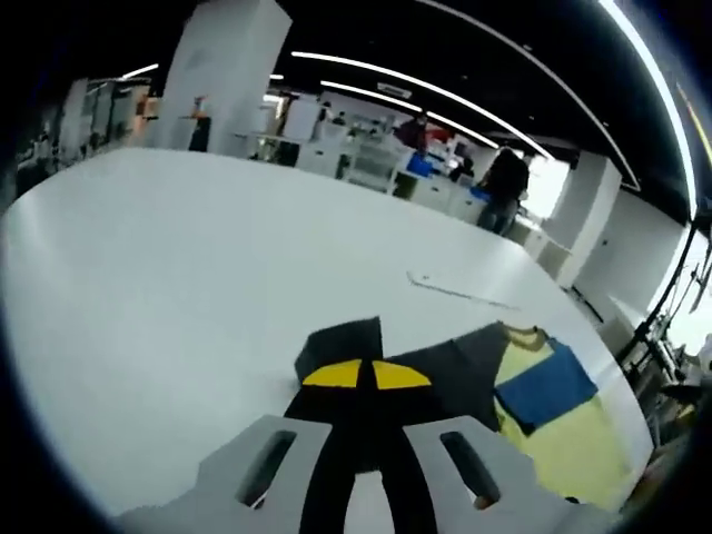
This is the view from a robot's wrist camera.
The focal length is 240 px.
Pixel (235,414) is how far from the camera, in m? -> 0.14 metres
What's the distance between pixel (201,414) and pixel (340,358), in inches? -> 5 inches
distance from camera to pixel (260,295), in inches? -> 11 inches
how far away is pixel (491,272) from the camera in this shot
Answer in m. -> 0.58 metres
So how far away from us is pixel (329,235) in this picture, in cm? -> 47 centimetres
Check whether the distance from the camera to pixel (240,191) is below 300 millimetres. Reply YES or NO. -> NO
